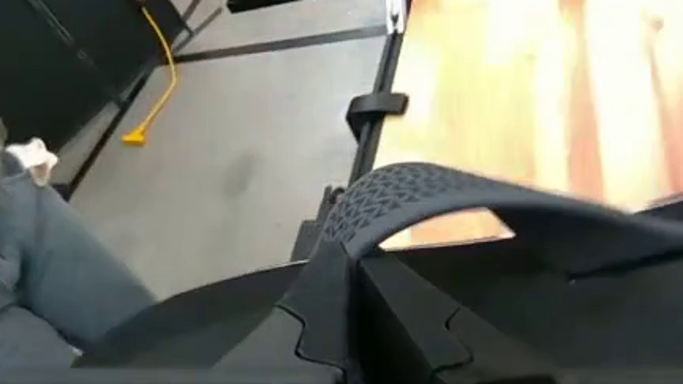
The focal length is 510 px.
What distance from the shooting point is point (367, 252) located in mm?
101

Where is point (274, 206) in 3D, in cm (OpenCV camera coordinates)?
(-20.6, 4.3, 153.8)

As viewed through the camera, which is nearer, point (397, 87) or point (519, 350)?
point (519, 350)

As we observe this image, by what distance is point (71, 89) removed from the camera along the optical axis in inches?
80.35

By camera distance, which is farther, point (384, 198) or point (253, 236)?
point (253, 236)

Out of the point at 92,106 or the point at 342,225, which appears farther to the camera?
the point at 92,106

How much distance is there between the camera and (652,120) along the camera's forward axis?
41.4 centimetres

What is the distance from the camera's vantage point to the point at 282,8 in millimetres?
2253

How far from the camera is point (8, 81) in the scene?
183.6 cm

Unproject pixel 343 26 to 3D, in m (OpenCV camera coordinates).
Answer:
(0.005, -0.658, 2.013)

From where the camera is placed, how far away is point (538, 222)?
130mm

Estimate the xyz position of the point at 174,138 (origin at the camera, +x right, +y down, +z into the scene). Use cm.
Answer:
(-64.4, -20.6, 191.5)

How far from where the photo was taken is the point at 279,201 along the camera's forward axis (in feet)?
5.060

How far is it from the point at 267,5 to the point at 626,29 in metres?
0.444

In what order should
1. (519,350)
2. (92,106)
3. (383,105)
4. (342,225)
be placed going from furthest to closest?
(92,106) → (383,105) → (342,225) → (519,350)

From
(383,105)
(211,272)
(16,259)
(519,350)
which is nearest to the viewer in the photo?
(519,350)

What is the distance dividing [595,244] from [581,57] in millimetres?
400

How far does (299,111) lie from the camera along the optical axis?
177.3cm

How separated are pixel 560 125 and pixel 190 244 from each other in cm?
130.9

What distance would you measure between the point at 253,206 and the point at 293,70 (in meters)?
0.635

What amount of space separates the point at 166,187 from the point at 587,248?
1.754 metres

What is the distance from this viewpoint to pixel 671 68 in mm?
438

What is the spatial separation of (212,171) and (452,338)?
1.726 metres
